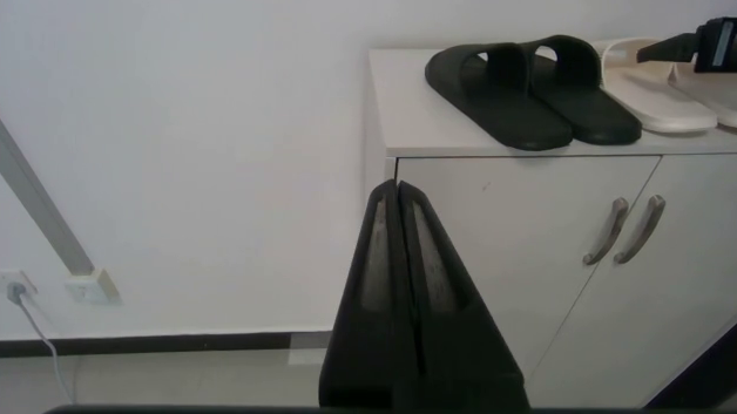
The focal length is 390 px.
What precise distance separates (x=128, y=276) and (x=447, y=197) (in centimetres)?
64.3

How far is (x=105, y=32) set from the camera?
1.459 feet

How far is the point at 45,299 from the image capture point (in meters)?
0.710

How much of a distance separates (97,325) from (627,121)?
3.101ft

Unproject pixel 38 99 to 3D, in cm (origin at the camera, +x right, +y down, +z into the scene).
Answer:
(-42.7, -13.9, 48.3)

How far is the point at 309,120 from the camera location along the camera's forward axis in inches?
20.95

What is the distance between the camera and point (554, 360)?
20.27 inches

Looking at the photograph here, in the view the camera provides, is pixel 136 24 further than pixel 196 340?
No

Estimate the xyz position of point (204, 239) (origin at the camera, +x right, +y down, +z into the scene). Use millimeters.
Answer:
(-282, 56, 649)

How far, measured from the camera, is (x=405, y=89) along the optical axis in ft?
1.206

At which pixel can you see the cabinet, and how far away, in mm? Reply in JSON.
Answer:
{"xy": [507, 239], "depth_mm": 353}

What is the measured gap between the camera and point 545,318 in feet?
1.465

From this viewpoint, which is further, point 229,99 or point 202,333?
point 202,333

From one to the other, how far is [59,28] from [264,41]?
23.4 centimetres

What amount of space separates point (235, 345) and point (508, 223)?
2.315 ft

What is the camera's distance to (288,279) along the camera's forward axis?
0.725 m

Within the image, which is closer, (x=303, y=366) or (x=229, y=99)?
(x=229, y=99)

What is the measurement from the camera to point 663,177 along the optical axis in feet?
1.068
